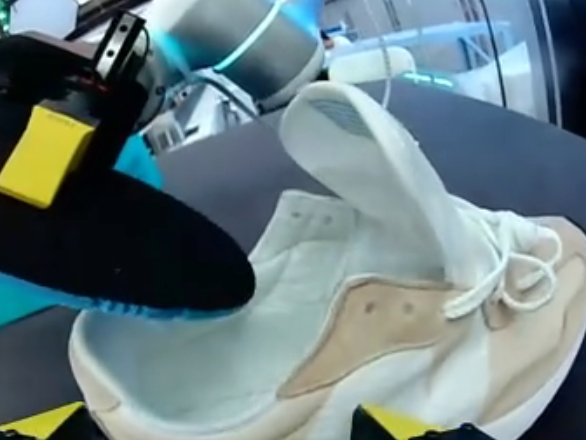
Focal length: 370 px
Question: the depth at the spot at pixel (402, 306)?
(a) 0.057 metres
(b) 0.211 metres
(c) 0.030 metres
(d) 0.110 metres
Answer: (d)

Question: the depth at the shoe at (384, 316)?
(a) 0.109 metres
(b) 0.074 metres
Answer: (a)

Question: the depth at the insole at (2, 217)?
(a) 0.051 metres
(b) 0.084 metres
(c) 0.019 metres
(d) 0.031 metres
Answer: (b)

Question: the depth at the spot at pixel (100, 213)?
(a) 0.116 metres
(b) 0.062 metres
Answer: (a)

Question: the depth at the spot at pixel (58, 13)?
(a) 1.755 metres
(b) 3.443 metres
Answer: (b)

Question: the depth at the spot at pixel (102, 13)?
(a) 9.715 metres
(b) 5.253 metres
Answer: (b)

